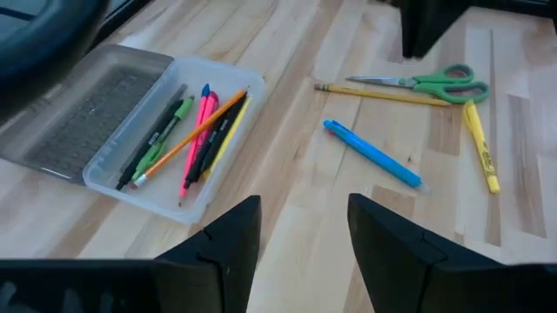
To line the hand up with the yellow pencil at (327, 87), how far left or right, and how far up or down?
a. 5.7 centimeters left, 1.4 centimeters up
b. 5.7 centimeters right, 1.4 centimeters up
b. 5.7 centimeters right, 1.4 centimeters up
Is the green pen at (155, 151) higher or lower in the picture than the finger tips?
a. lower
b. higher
b. higher
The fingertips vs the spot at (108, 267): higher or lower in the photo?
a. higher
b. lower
a. higher
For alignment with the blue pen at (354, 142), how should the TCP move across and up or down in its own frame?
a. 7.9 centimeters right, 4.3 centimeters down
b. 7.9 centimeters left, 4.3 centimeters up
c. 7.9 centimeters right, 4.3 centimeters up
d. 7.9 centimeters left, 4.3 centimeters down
a. 7.9 centimeters right, 4.3 centimeters down
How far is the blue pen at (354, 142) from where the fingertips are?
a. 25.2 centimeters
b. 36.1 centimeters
a. 25.2 centimeters
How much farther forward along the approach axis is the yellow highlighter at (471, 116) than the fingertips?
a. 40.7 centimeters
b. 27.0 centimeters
b. 27.0 centimeters
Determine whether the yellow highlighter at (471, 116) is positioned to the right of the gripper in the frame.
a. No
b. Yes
b. Yes
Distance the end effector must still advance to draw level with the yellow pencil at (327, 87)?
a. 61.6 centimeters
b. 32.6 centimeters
b. 32.6 centimeters
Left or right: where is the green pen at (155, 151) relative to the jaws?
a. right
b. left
b. left
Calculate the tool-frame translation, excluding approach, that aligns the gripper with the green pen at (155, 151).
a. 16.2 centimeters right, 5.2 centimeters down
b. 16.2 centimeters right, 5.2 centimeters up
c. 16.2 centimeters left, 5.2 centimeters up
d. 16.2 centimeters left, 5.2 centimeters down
d. 16.2 centimeters left, 5.2 centimeters down
